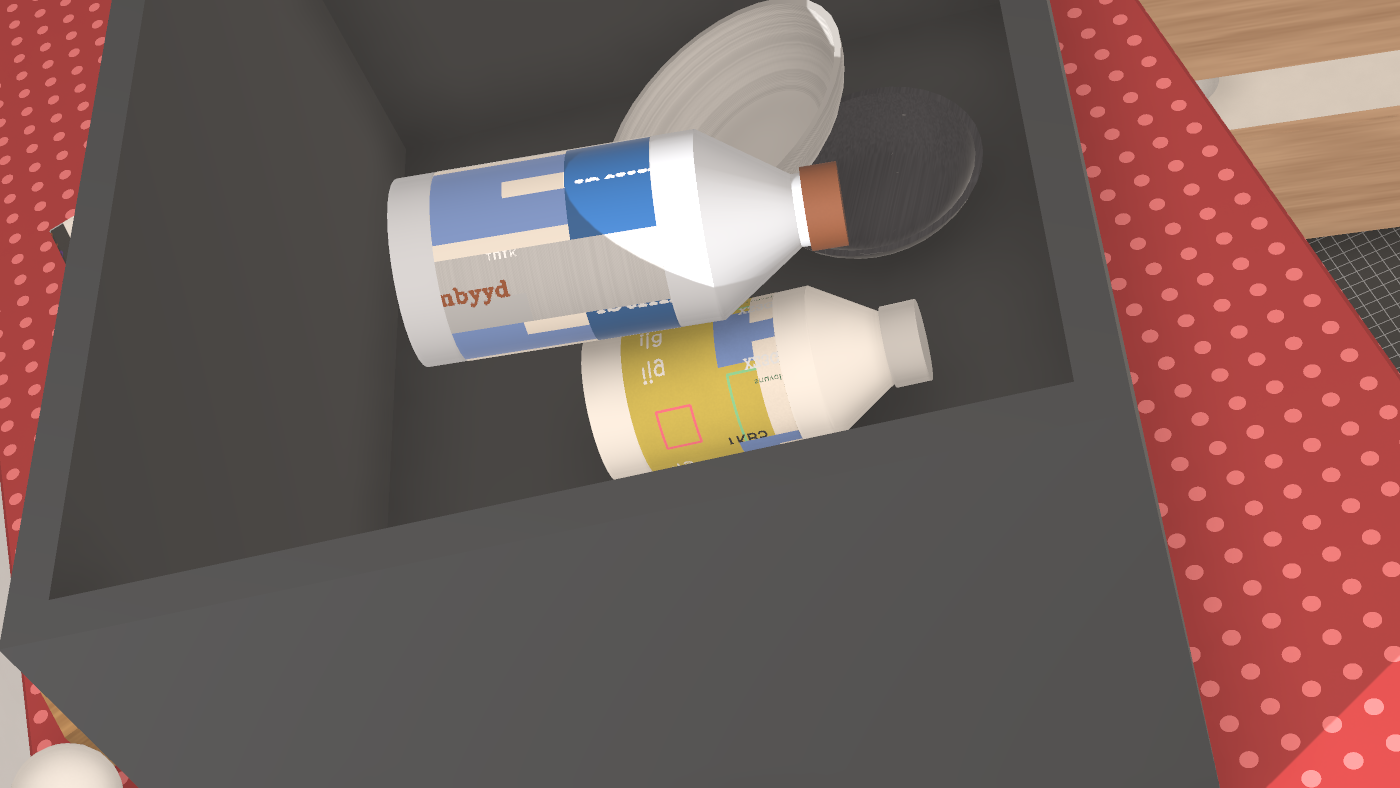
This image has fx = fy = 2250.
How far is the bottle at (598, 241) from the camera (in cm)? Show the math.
True size ≈ 15.6 cm
Edge pixels: (393, 274), (842, 203)
Apparent size = √((842 - 393)² + (274 - 203)²) = 455 px
Depth = focal length · true size / apparent size = 2250 · 15.6 / 455 = 77.1 cm
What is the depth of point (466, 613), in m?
0.588
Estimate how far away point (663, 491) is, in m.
0.560
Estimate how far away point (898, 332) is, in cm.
79.9
